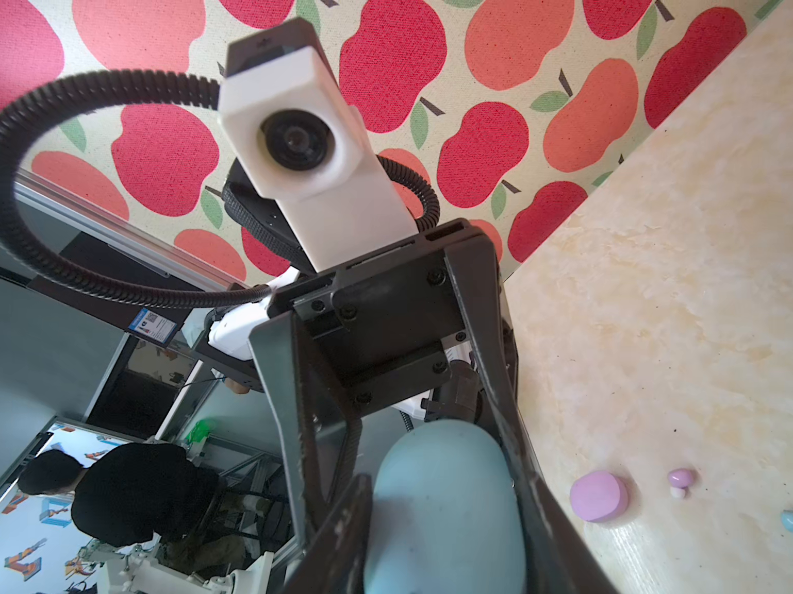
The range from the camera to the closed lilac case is 368 millimetres.
